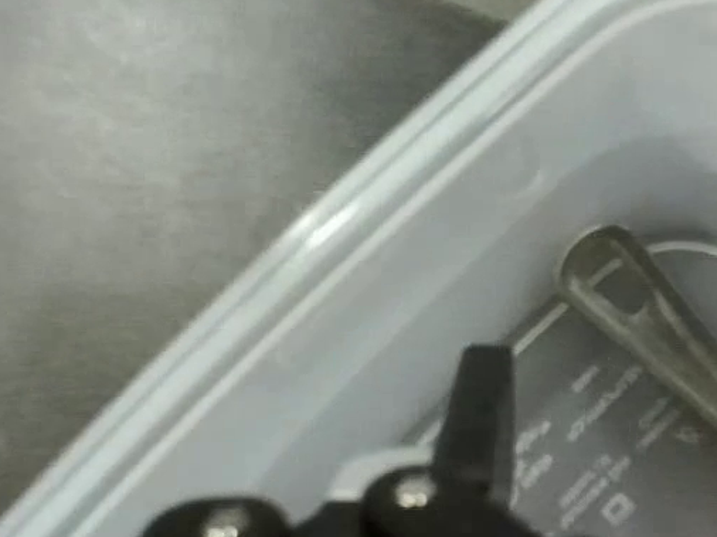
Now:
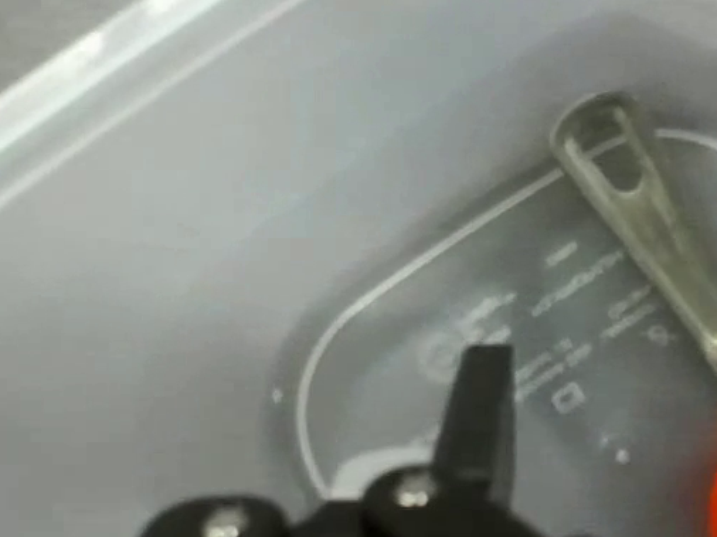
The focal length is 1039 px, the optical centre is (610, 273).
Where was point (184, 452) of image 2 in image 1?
out of view
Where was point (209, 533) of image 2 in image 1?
on the gripper
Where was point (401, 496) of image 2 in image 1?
on the gripper
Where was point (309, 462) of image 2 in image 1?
out of view
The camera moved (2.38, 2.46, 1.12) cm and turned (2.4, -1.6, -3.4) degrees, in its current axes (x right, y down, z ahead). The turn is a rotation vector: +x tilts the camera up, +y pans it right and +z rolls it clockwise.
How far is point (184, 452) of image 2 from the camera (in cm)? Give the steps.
In image 1: out of view, so can't triangulate
Depth: about 20.9 cm
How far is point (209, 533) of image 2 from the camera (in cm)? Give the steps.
In image 1: it moves with the camera, so can't triangulate
Depth: about 10.2 cm
